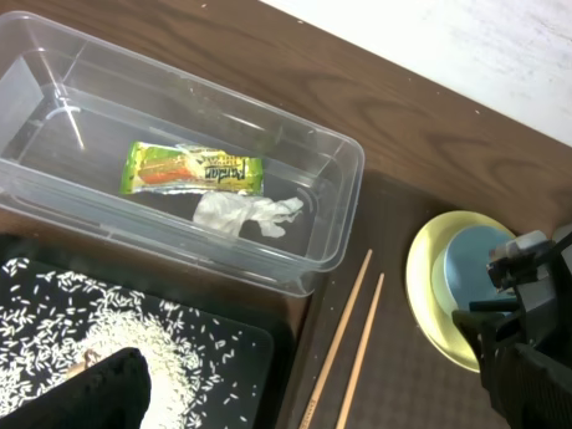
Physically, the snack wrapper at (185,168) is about 132 millimeters in length.
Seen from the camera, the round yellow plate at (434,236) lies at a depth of 469 millimeters.
